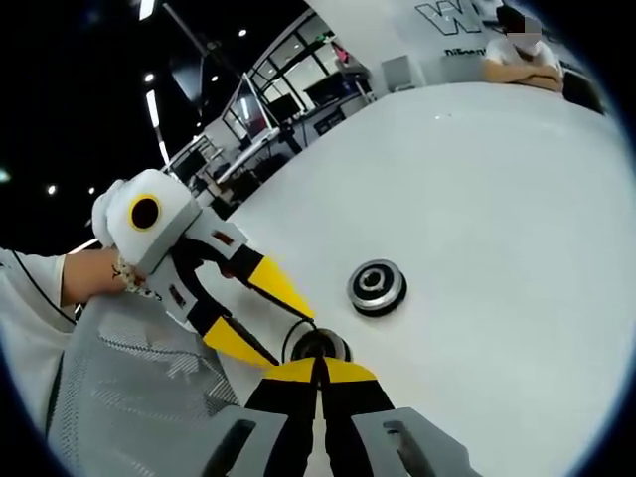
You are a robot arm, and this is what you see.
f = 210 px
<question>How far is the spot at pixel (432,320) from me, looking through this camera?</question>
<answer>12.3 centimetres.</answer>
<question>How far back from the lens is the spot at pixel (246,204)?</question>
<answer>55.7 centimetres.</answer>
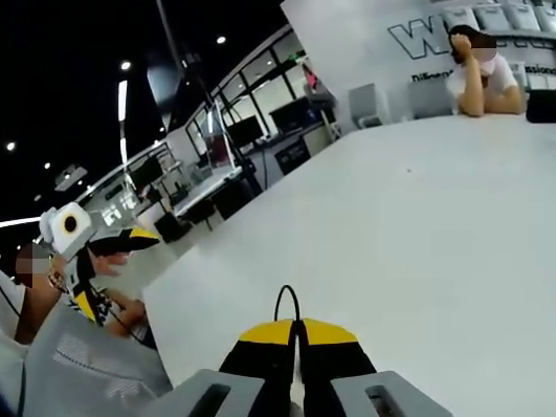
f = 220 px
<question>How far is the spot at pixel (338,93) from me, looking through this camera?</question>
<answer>226.6 centimetres.</answer>
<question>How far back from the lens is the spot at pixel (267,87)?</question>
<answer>370.4 centimetres.</answer>
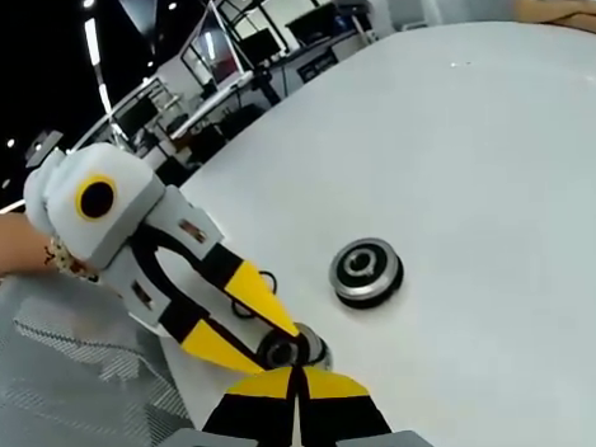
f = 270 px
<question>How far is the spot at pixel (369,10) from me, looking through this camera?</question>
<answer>182.4 centimetres.</answer>
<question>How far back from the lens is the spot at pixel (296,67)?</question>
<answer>191.1 centimetres.</answer>
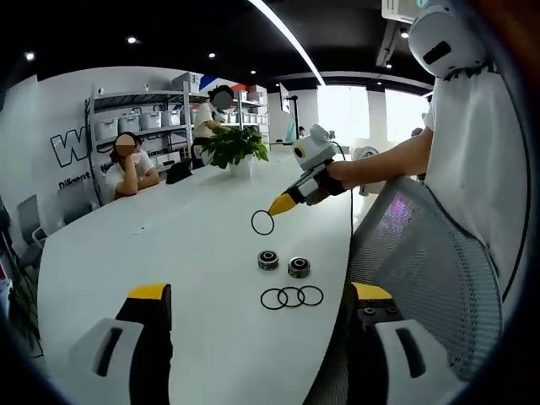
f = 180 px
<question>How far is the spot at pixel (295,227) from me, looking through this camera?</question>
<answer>46.7 centimetres.</answer>
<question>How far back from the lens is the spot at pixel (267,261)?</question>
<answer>32.5 centimetres.</answer>
